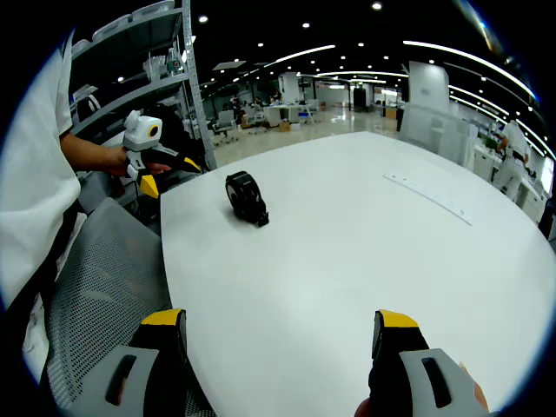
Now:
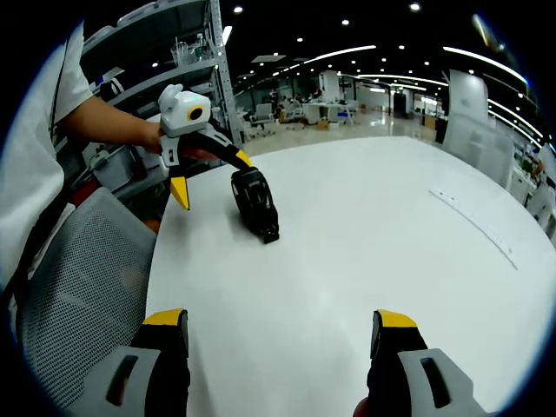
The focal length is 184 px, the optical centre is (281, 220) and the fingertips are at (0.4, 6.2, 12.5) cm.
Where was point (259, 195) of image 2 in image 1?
[252, 190]
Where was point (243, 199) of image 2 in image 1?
[239, 195]
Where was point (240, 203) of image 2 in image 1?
[234, 200]
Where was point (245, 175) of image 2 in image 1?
[238, 178]
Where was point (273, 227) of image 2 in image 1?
[263, 215]
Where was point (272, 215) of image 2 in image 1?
[261, 206]
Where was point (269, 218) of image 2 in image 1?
[259, 209]
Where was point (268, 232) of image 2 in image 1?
[260, 219]
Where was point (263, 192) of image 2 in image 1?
[254, 188]
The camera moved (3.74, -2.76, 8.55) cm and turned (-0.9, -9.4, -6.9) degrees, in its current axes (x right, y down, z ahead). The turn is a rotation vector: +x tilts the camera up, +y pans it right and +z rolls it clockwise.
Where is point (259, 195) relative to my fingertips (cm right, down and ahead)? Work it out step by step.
Same point in image 1: (252, 190)
Lens distortion: small
Corrected for the turn = (252, 190) rotated by (0.9, 9.4, 6.9) degrees = (286, 186)
Shift in x = 286 − 259 = 27 px
Pixels from centre = 286 − 281 = 5 px
Depth = (focal length × move right − pixels from centre × move ahead) ÷ shift = (184 × 3.74 − 5 × 8.55) ÷ 27 = (688.16 − 42.75) ÷ 27 = 645.41 ÷ 27 = 23.9 cm
Right of the camera ≈ -2.9 cm
Down from the camera ≈ -3.4 cm
From the fingertips = (right, down, depth) − fingertips = (-2.9, -3.4, 23.9) − (0.4, 6.2, 12.5) = (-3.3, -9.6, 11.4) cm
Between the fingers? no
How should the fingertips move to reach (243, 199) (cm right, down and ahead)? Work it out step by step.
Same point in image 1: (239, 195)
Lens distortion: small
Corrected for the turn = (239, 195) rotated by (0.9, 9.4, 6.9) degrees = (273, 190)
Shift in x = 273 − 243 = 30 px
Pixels from centre = 273 − 281 = -8 px
Depth = (focal length × move right − pixels from centre × move ahead) ÷ shift = (184 × 3.74 − (-8) × 8.55) ÷ 30 = (688.16 − (-68.4)) ÷ 30 = 756.56 ÷ 30 = 25.2 cm
Right of the camera = (x − centre x) × depth ÷ focal length = (243 − 281) × 25.2 ÷ 184 = -5.2 cm
Down from the camera = (y − centre y) × depth ÷ focal length = (199 − 220) × 25.2 ÷ 184 = -2.9 cm
From the fingertips = (right, down, depth) − fingertips = (-5.2, -2.9, 25.2) − (0.4, 6.2, 12.5) = (-5.6, -9.1, 12.7) cm
Between the fingers? no
